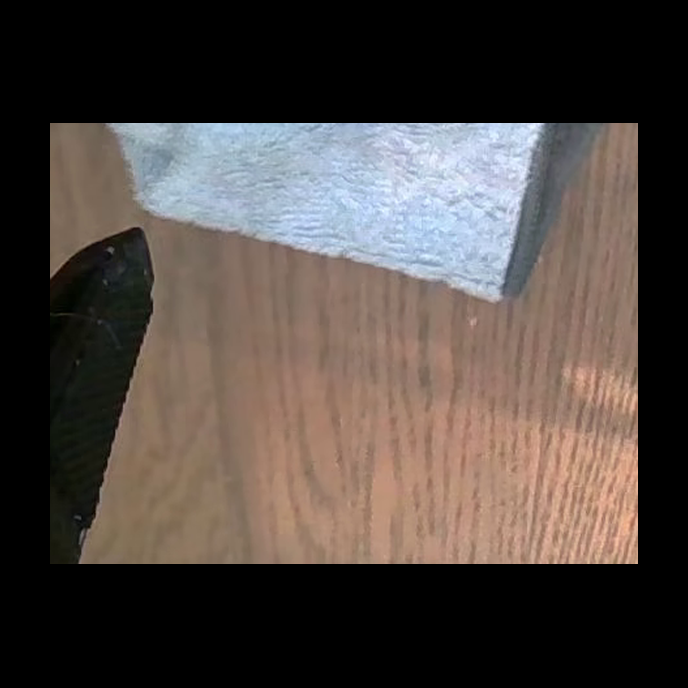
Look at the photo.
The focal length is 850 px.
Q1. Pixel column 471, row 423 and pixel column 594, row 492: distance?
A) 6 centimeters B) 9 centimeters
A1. A

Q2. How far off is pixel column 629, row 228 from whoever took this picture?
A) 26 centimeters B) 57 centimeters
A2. A

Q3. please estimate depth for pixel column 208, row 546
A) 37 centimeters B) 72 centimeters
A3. A

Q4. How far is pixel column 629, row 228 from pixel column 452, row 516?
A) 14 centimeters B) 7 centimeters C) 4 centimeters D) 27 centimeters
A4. A

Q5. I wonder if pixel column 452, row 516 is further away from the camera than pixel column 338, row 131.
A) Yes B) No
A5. A

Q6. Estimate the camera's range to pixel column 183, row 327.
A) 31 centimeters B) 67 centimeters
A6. A

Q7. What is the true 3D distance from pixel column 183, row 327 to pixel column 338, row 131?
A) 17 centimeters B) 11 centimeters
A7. B

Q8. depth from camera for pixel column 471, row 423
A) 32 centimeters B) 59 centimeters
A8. A

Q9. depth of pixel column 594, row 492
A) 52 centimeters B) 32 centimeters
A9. B

